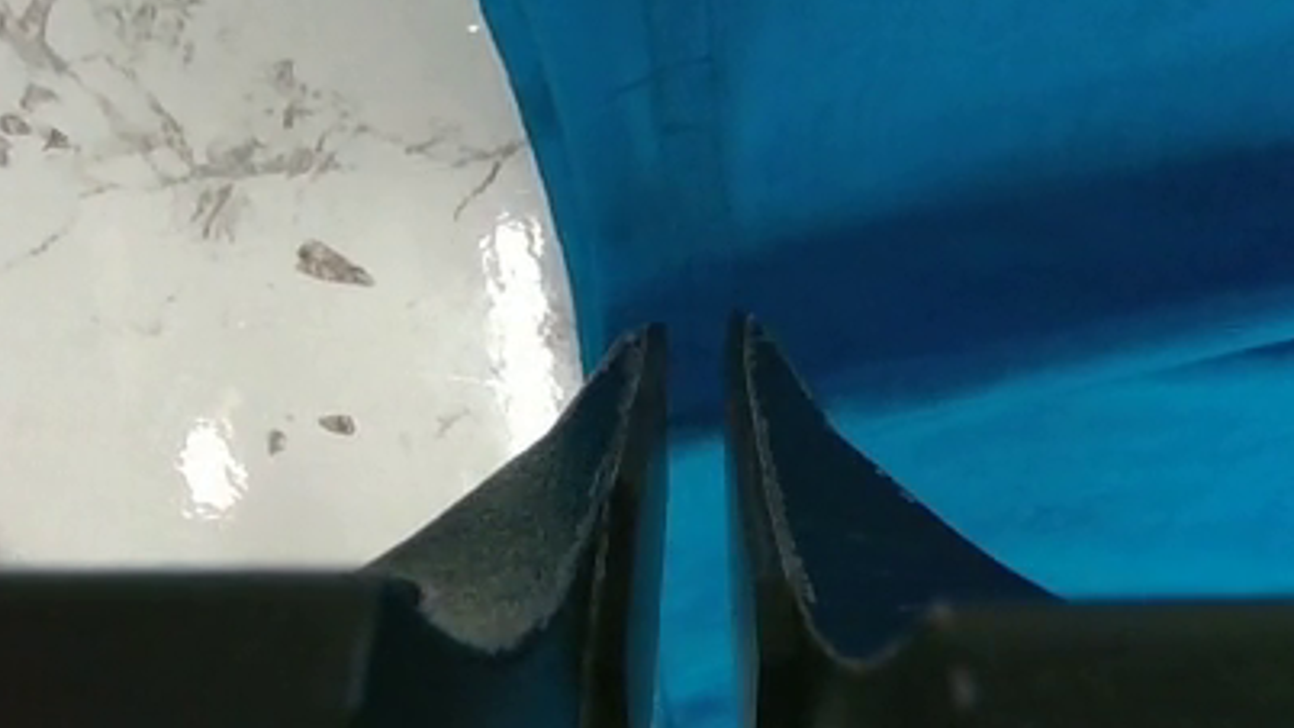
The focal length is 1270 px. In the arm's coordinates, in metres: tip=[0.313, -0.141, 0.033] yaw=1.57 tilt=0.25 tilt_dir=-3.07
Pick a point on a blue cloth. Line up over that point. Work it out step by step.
Blue cloth: at (1176, 72)
Where the gripper would land: (693, 273)
Gap right in the picture ≈ 0.057 m
Gap up in the picture ≈ 0.028 m
Picture right, in the arm's axes = (cos(yaw), sin(yaw)) = (cos(1.57), sin(1.57)) = (0.001, 1.000)
Picture up, in the arm's axes = (-sin(yaw), cos(yaw)) = (-1.000, 0.001)
Move = gap right * picture right + gap up * picture up = 0.057 * (0.001, 1.000) + 0.028 * (-1.000, 0.001) = (-0.028, 0.057) m
New position = tip + move = (0.313, -0.141) + (-0.028, 0.057) = (0.285, -0.084) m
Distance to move = sqrt((-0.028)^2 + 0.057^2) = 0.064 m
Lined up before the move (within 0.02 m)? 0.064 >= 0.02, so no
